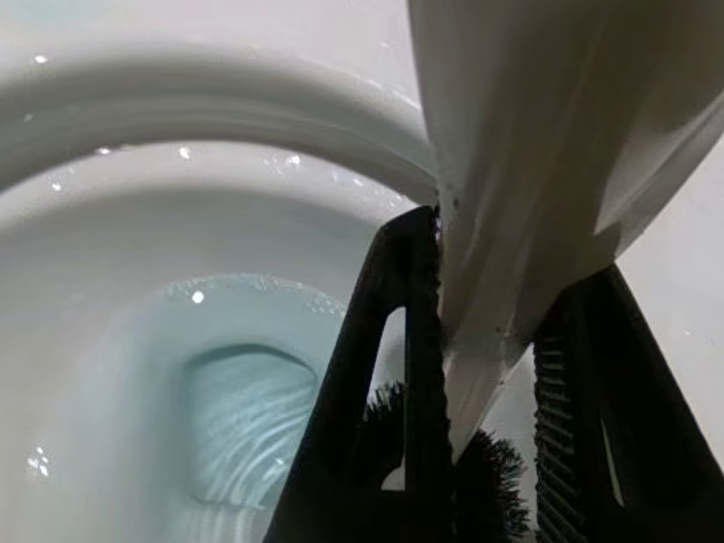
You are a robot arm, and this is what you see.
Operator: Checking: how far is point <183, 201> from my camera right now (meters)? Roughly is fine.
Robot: 0.33 m.
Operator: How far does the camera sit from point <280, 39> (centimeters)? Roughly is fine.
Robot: 25 cm.
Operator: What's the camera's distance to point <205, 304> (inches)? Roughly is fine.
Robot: 15 in.
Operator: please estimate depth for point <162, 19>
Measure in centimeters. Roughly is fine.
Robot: 25 cm.
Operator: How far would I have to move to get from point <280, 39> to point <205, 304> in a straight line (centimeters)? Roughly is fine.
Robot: 16 cm.
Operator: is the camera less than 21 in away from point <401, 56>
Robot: Yes.
